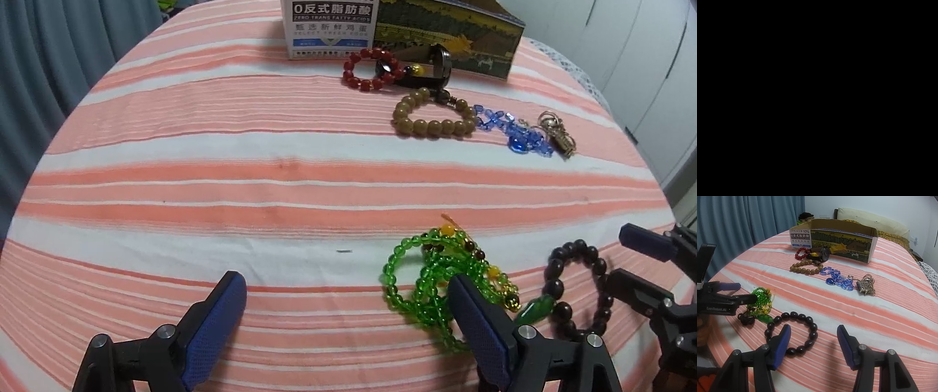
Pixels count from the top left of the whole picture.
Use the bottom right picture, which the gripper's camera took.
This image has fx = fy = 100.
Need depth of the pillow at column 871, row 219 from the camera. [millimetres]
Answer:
1530 millimetres or so.
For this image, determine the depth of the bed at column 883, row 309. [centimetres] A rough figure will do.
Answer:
Looks like 17 centimetres.
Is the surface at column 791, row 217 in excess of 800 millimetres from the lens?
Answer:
Yep.
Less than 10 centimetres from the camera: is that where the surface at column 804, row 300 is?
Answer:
Nope.
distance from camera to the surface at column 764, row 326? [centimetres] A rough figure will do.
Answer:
About 15 centimetres from the camera.
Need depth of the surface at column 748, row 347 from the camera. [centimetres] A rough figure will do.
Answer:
The surface at column 748, row 347 sits about 12 centimetres away.
